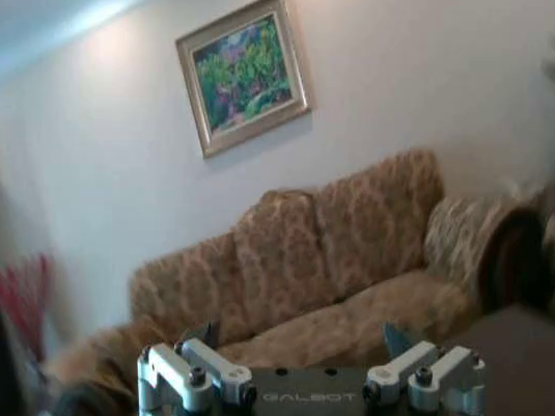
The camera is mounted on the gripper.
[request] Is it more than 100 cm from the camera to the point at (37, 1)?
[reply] Yep
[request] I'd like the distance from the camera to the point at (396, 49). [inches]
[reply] 87.7 in
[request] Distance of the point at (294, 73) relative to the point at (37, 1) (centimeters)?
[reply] 175.0 cm
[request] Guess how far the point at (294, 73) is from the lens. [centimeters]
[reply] 227.6 cm
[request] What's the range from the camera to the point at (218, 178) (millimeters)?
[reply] 2351 mm
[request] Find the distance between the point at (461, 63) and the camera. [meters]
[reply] 2.191 m
